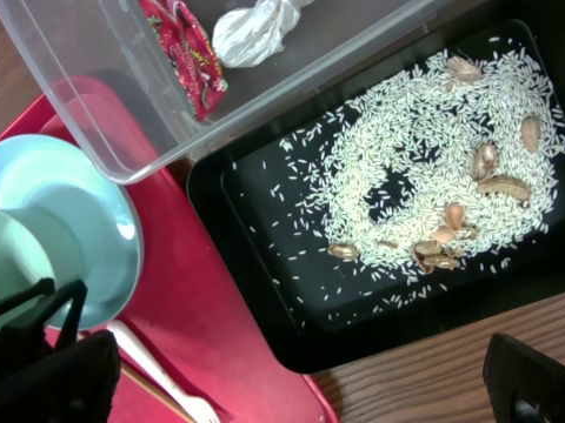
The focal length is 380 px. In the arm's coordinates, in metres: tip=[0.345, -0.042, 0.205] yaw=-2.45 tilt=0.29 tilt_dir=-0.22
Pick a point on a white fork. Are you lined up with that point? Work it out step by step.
White fork: at (195, 405)
Where the gripper would land: (350, 201)
Offset right in the image ≈ -0.143 m
Offset up in the image ≈ -0.207 m
Image right, in the arm's axes = (cos(yaw), sin(yaw)) = (cos(-2.45), sin(-2.45)) = (-0.770, -0.638)
Image up, in the arm's axes = (-sin(yaw), cos(yaw)) = (0.638, -0.770)
Move = offset right × image right + offset up × image up = -0.143 × (-0.770, -0.638) + (-0.207) × (0.638, -0.770) = (-0.022, 0.251) m
New position = tip + move = (0.345, -0.042) + (-0.022, 0.251) = (0.323, 0.209) m
Distance to move = √((-0.022)² + 0.251²) = 0.252 m
Lined up (within 0.02 m)? 0.252 ≥ 0.02, so no
